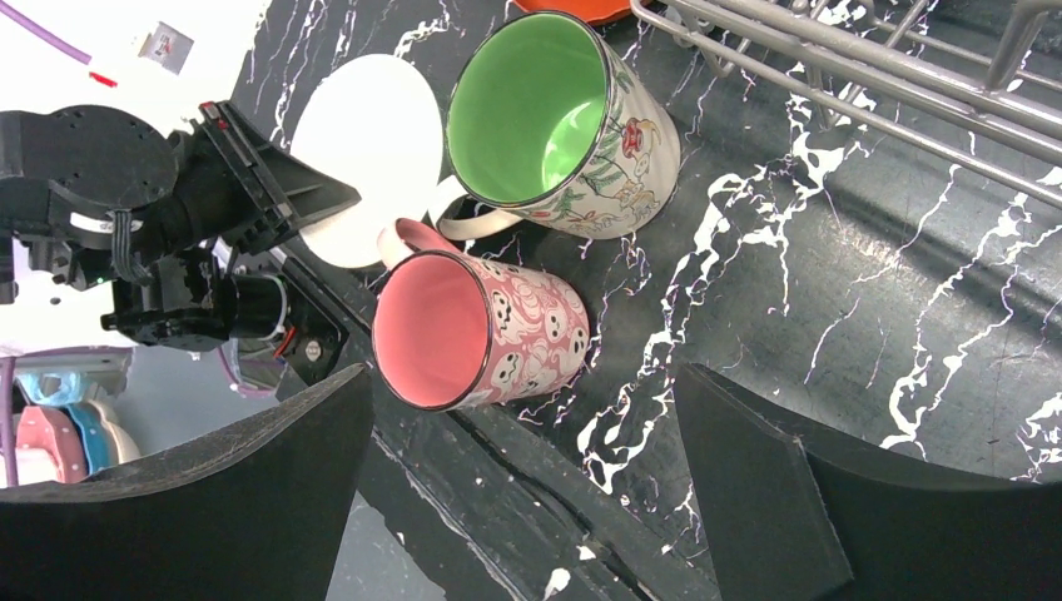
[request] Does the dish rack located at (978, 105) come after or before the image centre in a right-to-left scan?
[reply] Before.
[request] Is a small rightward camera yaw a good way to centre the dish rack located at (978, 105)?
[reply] Yes.
